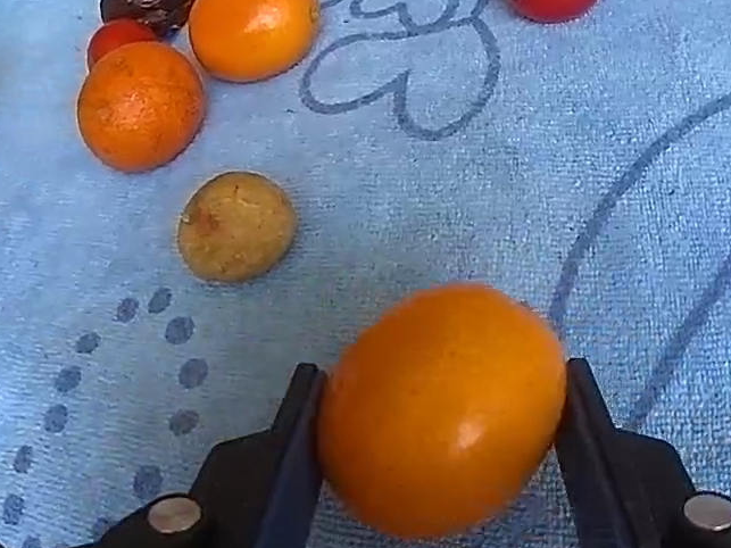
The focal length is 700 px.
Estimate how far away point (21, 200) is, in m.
0.206
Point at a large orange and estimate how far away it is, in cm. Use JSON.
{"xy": [438, 418], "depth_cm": 9.6}
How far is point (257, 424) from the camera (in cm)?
14.2
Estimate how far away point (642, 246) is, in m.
0.154
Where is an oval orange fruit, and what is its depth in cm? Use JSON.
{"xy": [141, 101], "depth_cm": 18.4}
